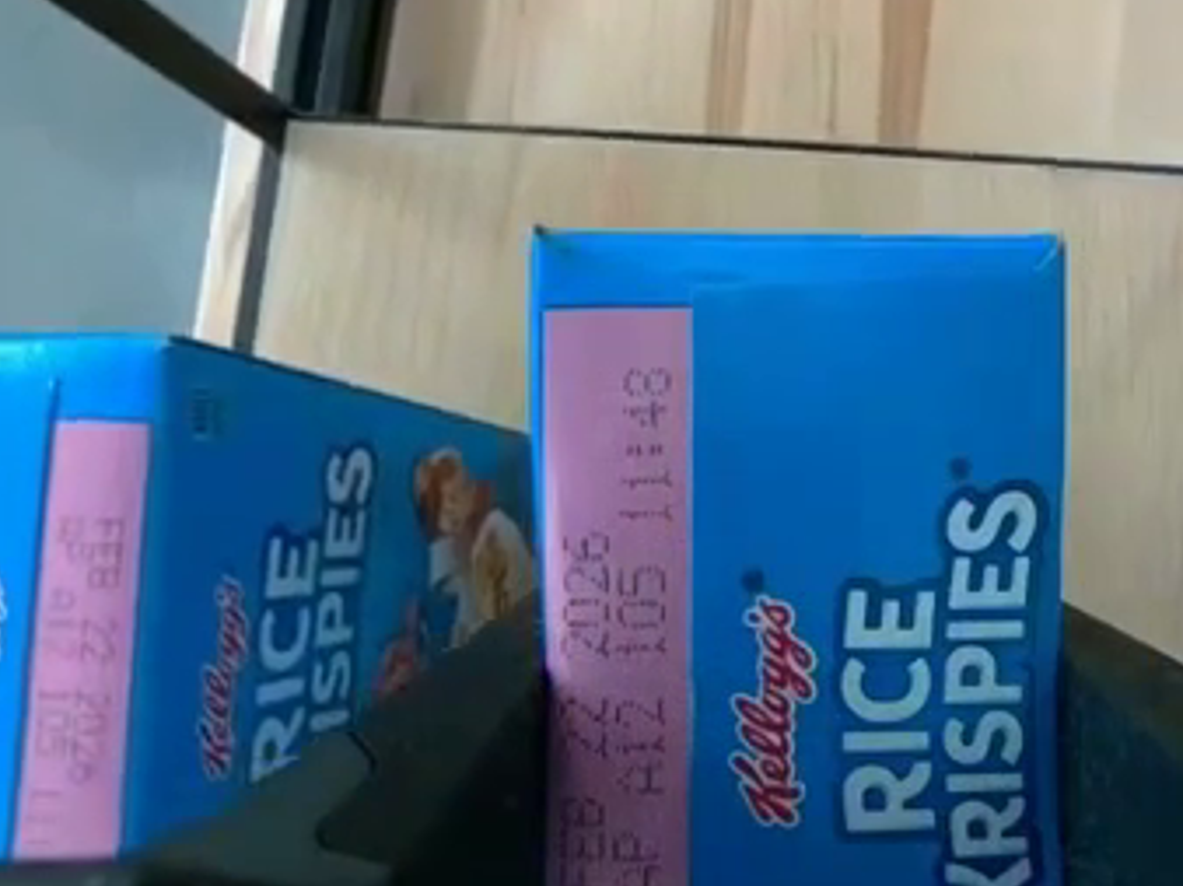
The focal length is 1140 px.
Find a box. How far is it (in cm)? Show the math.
Position in the image: (799, 404)
Edge pixels: (547, 649), (1058, 649)
Size in the image = 1058 - 547 = 511 px
Actual size ~ 4.0 cm
Depth = focal length * actual size / size in the image = 1140 * 4.0 / 511 = 8.9 cm
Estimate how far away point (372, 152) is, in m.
0.25
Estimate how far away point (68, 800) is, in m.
0.11
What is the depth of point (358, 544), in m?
0.15
